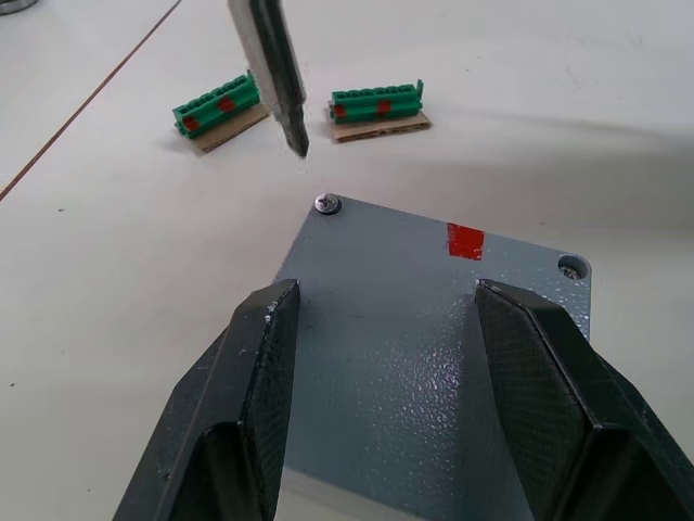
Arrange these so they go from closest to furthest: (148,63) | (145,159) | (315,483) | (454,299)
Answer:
(454,299) → (315,483) → (145,159) → (148,63)

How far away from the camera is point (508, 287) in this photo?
0.093 m

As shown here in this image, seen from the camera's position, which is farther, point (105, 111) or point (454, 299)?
point (105, 111)

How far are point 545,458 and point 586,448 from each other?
0.010 m

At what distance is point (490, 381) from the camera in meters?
0.089

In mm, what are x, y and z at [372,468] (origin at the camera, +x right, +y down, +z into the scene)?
(5, 40, 82)

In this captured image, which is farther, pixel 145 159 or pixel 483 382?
pixel 145 159

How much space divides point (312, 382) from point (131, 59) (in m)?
0.267

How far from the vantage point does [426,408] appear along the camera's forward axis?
0.286 feet

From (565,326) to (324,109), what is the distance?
0.196 meters

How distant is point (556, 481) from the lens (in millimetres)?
62

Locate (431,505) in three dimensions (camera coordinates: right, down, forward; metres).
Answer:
(0.015, 0.045, 0.078)

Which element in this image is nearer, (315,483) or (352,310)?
(352,310)

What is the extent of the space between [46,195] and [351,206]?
6.53 inches

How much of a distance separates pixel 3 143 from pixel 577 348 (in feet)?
0.917

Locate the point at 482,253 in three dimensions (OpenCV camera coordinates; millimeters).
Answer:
(36, -2, 116)

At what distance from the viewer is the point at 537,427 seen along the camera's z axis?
0.067m

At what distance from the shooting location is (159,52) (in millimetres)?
270

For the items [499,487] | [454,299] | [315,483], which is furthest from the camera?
[315,483]

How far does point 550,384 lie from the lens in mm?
64

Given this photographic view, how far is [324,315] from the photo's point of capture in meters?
0.099

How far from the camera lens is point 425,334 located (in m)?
0.096

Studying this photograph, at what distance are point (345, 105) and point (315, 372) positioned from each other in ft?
0.518
